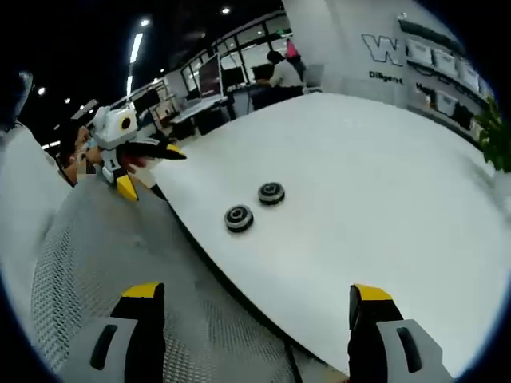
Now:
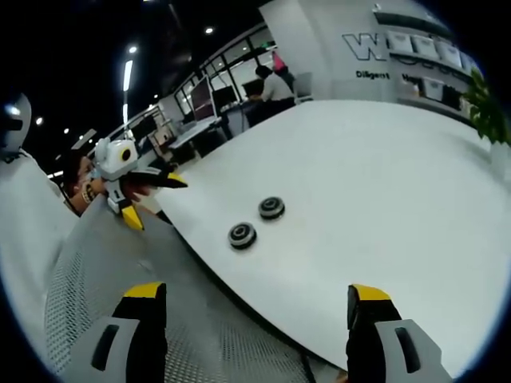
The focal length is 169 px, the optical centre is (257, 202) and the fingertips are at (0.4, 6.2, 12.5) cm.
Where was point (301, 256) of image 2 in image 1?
[298, 246]
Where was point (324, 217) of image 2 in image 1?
[325, 209]
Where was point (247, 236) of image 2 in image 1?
[243, 219]
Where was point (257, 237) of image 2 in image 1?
[254, 222]
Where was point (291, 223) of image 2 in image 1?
[291, 211]
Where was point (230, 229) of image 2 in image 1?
[227, 210]
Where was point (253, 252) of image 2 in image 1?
[249, 237]
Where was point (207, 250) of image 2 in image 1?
[201, 230]
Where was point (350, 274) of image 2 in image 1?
[350, 272]
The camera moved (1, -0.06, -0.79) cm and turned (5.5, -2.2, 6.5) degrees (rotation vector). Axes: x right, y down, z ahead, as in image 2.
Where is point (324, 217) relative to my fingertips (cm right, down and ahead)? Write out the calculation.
In image 1: (325, 209)
Lens distortion: small
With the camera's turn undone = (325, 209) rotated by (-5.5, 2.2, -6.5) degrees = (334, 217)
Disparity in x = 334 - 324 = 10 px
Pixels from centre = 334 - 257 = 77 px
Depth = (focal length * move right - pixels from centre * move ahead) / disparity = (169 * 1 - 77 * (-0.79)) / 10 = (169 - (-60.83)) / 10 = 229.83 / 10 = 23.0 cm
Right of the camera: about 9.6 cm
Down from the camera: about 2.1 cm
From the fingertips = (right, down, depth) - fingertips = (9.6, 2.1, 23.0) - (0.4, 6.2, 12.5) = (9.2, -4.1, 10.5) cm
Between the fingers? no
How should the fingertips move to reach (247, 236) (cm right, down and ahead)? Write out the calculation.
In image 1: (243, 219)
Lens distortion: small
With the camera's turn undone = (243, 219) rotated by (-5.5, 2.2, -6.5) degrees = (252, 237)
Disparity in x = 252 - 247 = 5 px, too small to triangulate
Depth: about 23.6 cm
Right of the camera = (x - centre x) * depth / focal length = (247 - 257) * 23.6 / 169 = -1.4 cm
Down from the camera = (y - centre y) * depth / focal length = (236 - 202) * 23.6 / 169 = 4.7 cm
From the fingertips = (right, down, depth) - fingertips = (-1.4, 4.7, 23.6) - (0.4, 6.2, 12.5) = (-1.8, -1.5, 11.1) cm
Between the fingers? no
